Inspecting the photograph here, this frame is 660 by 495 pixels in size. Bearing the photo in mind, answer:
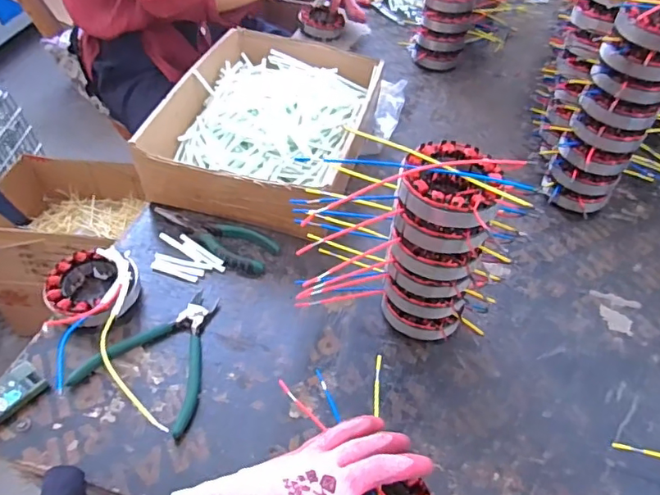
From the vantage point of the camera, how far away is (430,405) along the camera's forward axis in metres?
0.493

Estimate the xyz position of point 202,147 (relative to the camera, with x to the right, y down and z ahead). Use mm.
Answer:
(-167, -130, 684)

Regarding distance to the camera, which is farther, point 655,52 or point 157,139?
point 157,139

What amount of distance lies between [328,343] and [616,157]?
1.394 ft

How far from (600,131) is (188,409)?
0.546 metres

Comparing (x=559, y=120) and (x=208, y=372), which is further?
(x=559, y=120)

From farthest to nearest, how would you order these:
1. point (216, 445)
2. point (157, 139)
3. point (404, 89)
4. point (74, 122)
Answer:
point (74, 122), point (404, 89), point (157, 139), point (216, 445)

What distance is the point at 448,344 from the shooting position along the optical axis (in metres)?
0.538

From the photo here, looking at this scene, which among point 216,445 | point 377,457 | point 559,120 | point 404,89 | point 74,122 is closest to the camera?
point 377,457

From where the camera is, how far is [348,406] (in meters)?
0.492

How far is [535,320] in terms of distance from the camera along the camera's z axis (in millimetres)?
568

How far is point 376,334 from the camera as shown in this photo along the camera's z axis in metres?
0.545

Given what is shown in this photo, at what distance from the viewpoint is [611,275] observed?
2.035 feet

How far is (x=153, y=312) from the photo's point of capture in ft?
1.809

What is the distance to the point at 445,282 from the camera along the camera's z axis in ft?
1.554

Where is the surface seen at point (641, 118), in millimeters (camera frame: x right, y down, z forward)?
(365, -151, 598)

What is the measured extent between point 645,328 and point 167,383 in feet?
1.674

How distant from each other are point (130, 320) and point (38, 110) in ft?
5.509

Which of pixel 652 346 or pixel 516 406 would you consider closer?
pixel 516 406

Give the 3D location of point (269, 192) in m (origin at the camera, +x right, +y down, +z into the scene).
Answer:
(-0.067, -0.061, 0.579)

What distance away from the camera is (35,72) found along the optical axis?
1864mm

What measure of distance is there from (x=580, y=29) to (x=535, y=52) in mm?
378

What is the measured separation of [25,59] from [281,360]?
1.842 meters
